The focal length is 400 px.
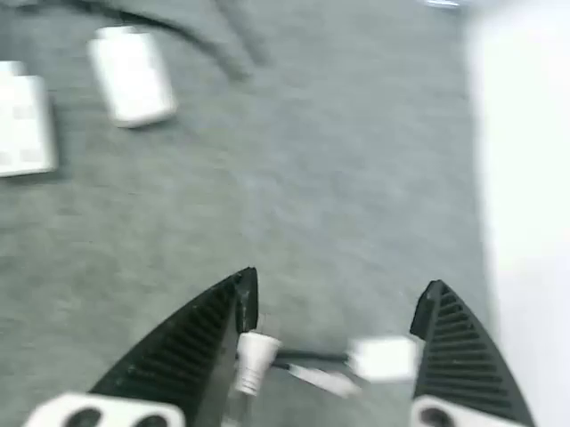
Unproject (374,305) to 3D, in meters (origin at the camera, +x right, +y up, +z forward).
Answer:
(0.066, -0.076, 0.332)

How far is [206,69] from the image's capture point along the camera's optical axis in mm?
269

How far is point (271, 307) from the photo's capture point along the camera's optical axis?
0.949ft

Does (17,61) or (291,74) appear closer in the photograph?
(17,61)

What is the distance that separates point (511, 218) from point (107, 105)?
1.216ft

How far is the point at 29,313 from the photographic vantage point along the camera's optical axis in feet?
0.73

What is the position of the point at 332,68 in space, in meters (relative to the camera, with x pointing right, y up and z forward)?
(0.030, 0.114, 0.315)

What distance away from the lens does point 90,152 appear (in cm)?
23.8

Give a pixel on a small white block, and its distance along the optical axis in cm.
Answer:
(383, 358), 32.4 cm

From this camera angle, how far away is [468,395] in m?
0.08

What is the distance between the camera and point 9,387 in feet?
0.71

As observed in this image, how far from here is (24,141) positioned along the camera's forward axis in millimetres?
222

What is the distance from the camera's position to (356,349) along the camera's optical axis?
32.0 centimetres

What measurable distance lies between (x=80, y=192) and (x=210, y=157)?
8.1 cm

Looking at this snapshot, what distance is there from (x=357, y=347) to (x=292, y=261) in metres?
0.09

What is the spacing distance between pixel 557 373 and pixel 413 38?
0.33 metres

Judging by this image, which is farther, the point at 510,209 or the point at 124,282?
the point at 510,209

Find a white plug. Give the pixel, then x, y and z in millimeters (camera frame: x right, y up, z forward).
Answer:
(254, 358), at (-28, -102, 281)
